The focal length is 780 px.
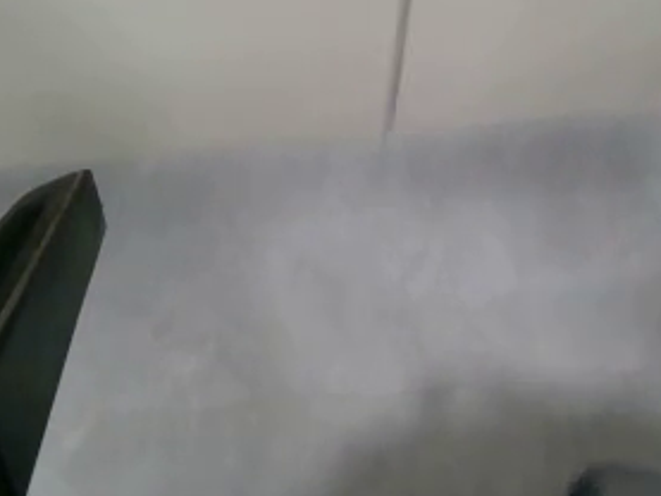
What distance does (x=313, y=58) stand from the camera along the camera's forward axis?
1.768 ft

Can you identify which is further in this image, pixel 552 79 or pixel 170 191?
pixel 170 191

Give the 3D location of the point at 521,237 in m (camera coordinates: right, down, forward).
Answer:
(0.185, -0.011, 0.761)

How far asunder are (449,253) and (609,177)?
0.185m

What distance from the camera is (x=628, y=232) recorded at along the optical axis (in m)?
0.767

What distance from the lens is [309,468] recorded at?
2.272 ft

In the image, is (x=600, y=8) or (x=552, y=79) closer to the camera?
(x=600, y=8)

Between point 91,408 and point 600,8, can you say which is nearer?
point 600,8

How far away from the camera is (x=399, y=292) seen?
73.9cm

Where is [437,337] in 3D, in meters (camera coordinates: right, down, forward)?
(0.099, 0.082, 0.728)

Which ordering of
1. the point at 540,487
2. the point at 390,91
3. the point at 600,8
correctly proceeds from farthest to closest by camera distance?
the point at 540,487 → the point at 390,91 → the point at 600,8

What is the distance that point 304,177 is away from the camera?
2.523 ft

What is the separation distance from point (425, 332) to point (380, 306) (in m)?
0.048

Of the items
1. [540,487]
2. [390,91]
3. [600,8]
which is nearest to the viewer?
[600,8]

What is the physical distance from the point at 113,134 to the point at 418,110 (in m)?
0.245

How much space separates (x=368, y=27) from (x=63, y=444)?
0.449 m

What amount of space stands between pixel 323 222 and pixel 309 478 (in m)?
0.235

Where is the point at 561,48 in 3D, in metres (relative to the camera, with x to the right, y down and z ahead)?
(0.170, -0.147, 0.573)

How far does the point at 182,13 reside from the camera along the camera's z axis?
0.465m

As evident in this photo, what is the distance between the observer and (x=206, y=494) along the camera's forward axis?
685 millimetres

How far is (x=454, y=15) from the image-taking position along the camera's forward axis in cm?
50.9

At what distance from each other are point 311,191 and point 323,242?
5.2 centimetres

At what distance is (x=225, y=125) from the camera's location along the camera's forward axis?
24.32 inches
